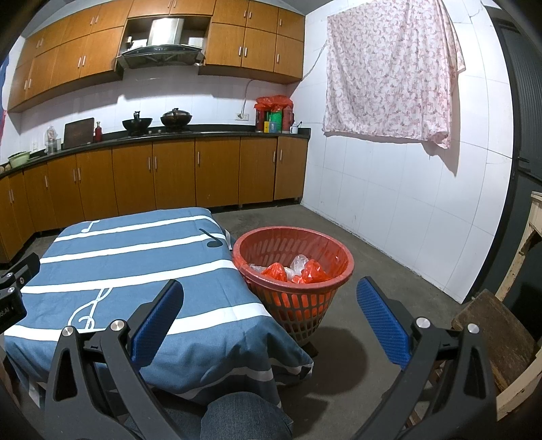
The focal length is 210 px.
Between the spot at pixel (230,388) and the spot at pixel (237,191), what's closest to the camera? spot at pixel (230,388)
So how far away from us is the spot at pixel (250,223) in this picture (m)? 1.85
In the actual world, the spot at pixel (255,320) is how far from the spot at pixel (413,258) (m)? 1.38
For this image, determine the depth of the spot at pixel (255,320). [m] 0.28
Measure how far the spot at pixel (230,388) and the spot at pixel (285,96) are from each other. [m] 2.69
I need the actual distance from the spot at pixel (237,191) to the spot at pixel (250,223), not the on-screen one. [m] 0.36
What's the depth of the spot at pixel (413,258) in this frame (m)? 1.20
